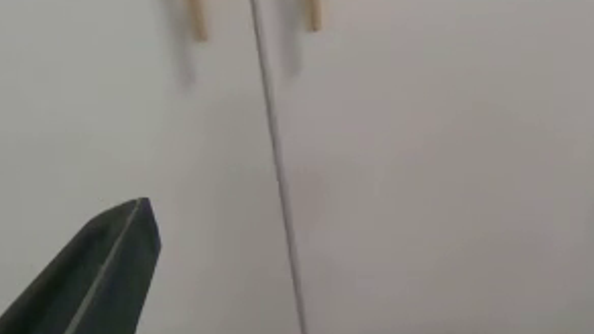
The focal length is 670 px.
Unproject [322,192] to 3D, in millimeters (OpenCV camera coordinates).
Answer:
(22, 22, 591)

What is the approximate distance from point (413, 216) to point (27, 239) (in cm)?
33.5

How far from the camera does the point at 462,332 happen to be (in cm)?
71.4

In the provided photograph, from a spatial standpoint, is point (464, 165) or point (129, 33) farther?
point (464, 165)

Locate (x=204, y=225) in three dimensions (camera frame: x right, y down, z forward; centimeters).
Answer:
(-8.1, 5.1, 59.6)

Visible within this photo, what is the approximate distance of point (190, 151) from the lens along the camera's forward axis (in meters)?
0.555

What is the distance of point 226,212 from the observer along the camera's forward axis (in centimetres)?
59.1

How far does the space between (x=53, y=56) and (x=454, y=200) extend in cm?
34.9

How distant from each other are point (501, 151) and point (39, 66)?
14.70 inches

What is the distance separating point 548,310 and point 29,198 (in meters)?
0.525

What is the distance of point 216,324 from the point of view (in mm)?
666

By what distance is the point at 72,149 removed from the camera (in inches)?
21.33

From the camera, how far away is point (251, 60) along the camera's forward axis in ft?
1.693

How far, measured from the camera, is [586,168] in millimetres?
603

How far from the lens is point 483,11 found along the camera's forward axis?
20.21 inches

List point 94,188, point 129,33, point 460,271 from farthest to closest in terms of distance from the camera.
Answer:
point 460,271, point 94,188, point 129,33

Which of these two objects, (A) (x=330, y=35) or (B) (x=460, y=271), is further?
(B) (x=460, y=271)

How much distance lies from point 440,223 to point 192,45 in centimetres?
27.6

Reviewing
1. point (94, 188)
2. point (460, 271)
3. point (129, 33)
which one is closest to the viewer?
point (129, 33)

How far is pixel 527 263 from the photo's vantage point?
664 mm

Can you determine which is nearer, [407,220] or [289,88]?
[289,88]

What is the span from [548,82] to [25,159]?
421 mm

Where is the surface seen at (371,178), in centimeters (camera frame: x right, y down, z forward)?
(6.4, 1.0, 58.7)
